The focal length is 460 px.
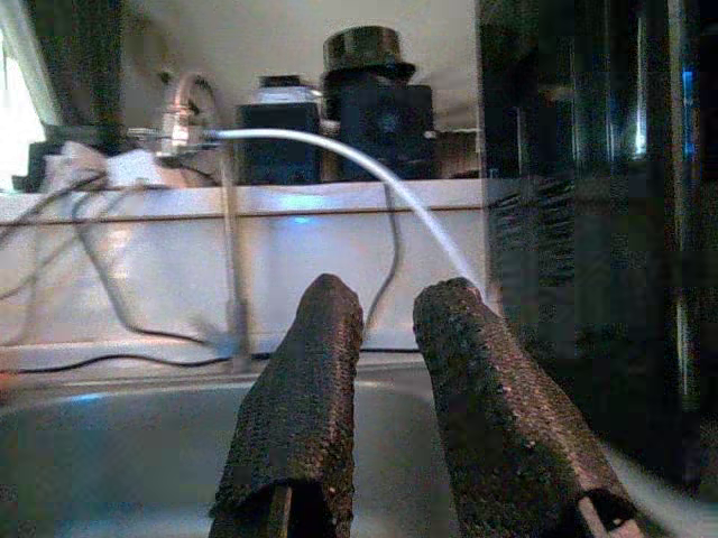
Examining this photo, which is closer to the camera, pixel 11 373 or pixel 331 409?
pixel 331 409

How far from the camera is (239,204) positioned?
57.1cm

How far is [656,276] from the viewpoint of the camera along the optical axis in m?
0.233

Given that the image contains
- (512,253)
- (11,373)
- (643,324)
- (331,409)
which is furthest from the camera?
(11,373)

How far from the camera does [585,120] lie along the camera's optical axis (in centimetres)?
28.9

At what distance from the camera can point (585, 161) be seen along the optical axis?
29.1 cm

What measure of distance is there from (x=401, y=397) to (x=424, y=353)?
39.5 cm

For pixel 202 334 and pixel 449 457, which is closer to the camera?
pixel 449 457

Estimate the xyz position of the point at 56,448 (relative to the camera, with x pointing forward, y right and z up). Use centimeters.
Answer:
(48.3, -32.8, -19.9)

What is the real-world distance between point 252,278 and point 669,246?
489 mm

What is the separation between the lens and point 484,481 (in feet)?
0.214

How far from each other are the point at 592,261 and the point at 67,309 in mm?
632

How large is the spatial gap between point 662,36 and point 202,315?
1.847ft

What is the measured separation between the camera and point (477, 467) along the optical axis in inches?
2.63

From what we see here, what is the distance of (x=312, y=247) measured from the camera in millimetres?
612

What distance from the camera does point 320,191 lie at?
58.3 centimetres

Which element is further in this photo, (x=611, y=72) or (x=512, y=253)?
(x=512, y=253)

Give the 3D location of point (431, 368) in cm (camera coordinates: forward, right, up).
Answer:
(9.0, 1.5, -2.1)

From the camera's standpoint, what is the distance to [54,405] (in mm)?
489

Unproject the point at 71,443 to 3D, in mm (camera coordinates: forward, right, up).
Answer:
(490, -317, -196)

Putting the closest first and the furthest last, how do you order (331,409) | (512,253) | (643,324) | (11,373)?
(331,409) < (643,324) < (512,253) < (11,373)

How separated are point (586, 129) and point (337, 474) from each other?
0.298m

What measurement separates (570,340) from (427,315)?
263 mm
